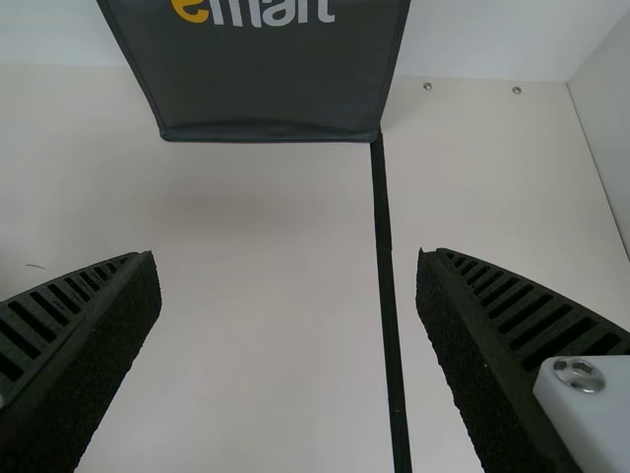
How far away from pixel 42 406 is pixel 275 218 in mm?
422

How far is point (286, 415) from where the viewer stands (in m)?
0.390

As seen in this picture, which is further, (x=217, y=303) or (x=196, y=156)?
(x=196, y=156)

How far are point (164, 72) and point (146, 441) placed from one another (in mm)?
385

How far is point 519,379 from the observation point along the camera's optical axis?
0.068 m

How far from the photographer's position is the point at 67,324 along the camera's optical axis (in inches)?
3.17

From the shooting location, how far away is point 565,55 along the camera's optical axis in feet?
1.834

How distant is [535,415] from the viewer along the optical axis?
6.1cm

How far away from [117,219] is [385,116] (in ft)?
1.267

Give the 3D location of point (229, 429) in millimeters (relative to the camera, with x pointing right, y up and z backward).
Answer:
(-86, -192, -382)

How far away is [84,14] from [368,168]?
0.427 m

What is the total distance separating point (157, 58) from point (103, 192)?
186mm

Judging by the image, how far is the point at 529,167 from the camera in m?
0.534

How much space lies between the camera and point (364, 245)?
472 mm

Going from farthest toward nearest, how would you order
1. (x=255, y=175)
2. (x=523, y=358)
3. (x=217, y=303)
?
(x=255, y=175) → (x=217, y=303) → (x=523, y=358)

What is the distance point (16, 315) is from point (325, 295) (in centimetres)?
37.6

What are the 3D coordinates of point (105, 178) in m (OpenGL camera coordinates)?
(-0.272, 0.074, -0.496)

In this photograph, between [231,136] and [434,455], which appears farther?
[231,136]

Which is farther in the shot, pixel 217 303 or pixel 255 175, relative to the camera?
pixel 255 175

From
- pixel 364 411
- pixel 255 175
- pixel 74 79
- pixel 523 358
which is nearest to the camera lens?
pixel 523 358

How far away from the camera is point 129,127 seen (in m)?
0.532

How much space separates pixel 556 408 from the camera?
0.060m

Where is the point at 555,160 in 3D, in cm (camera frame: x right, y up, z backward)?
(33.9, 10.7, -54.1)
